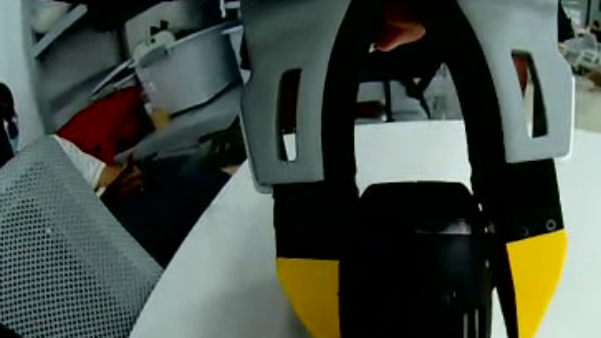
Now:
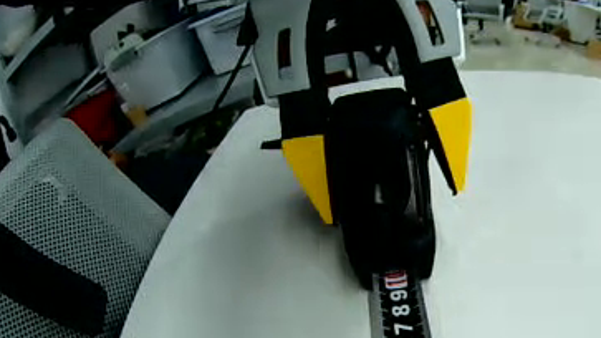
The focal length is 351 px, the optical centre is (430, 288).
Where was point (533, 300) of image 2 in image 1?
out of view
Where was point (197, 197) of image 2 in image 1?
[194, 251]
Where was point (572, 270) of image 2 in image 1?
out of view
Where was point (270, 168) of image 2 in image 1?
hidden
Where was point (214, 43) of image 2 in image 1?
hidden
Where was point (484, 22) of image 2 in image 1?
hidden
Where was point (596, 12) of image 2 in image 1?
out of view
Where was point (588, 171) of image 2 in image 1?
out of view
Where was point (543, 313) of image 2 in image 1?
out of view
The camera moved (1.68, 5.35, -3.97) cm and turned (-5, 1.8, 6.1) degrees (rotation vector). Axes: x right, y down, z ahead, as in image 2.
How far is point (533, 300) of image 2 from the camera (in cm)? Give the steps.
Match in image 1: out of view, so can't triangulate
Depth ≈ 17.3 cm
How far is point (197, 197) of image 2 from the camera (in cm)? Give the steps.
Match in image 1: (194, 251)
Lens distortion: too large to triangulate
Depth ≈ 26.4 cm
